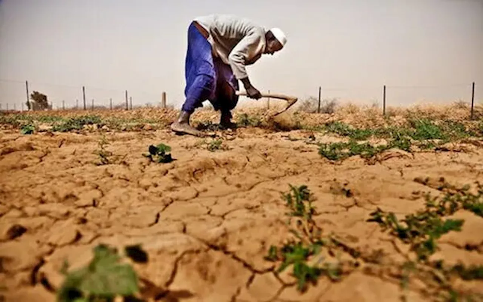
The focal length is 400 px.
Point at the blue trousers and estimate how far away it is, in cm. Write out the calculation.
Position in the image: (206, 77)
Edge pixels: (189, 25), (222, 111)
Apparent size = √((222 − 189)² + (111 − 25)²) = 92 px
Physical size ≈ 87.5 cm
Depth = focal length × physical size ÷ apparent size = 400 × 87.5 ÷ 92 = 380.4 cm
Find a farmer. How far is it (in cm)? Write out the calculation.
Position in the image: (222, 64)
Edge pixels: (180, 132), (249, 20)
Apparent size = √((249 − 180)² + (132 − 20)²) = 132 px
Physical size ≈ 124.1 cm
Depth = focal length × physical size ÷ apparent size = 400 × 124.1 ÷ 132 = 376.1 cm
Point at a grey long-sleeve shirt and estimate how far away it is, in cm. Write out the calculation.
Position in the image: (234, 40)
Edge pixels: (200, 16), (256, 60)
Apparent size = √((256 − 200)² + (60 − 16)²) = 71 px
Physical size ≈ 66.8 cm
Depth = focal length × physical size ÷ apparent size = 400 × 66.8 ÷ 71 = 376.3 cm
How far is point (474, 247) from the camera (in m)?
1.704
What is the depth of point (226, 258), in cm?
171.1
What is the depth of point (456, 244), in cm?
171.9
